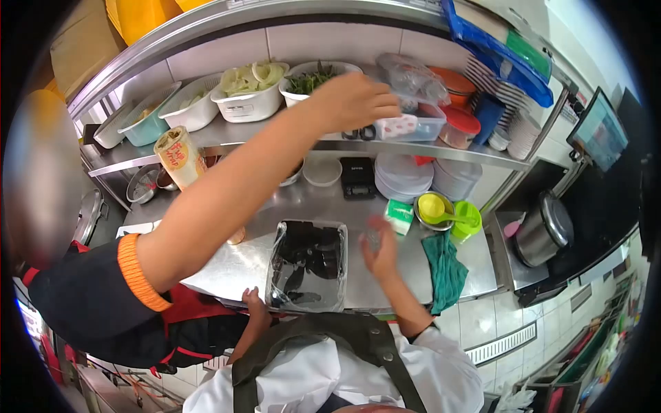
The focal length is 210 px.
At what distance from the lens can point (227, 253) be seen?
69.4 cm

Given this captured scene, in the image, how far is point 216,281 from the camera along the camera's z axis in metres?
0.634

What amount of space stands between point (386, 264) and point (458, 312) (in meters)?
1.375

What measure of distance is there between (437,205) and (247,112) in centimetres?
69.5

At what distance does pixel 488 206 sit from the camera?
2.323ft

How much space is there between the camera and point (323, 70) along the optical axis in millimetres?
503

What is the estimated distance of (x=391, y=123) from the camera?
400 millimetres

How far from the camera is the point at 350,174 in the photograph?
33.84 inches

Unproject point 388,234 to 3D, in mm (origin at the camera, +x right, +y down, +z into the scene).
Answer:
(110, 52, 407)

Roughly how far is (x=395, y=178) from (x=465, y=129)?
1.154ft

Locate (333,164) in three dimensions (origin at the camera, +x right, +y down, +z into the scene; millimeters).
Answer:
(5, -177, 844)

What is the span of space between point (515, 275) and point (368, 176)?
1.176m

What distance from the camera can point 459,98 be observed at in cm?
46.1

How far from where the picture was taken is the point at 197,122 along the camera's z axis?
1.478 feet

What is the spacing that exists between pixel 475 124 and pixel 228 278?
86.7cm

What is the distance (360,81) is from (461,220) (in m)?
0.659

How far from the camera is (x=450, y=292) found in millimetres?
594

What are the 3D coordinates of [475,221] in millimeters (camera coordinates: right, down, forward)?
(509, 46, 631)

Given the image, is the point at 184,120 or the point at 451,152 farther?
the point at 451,152
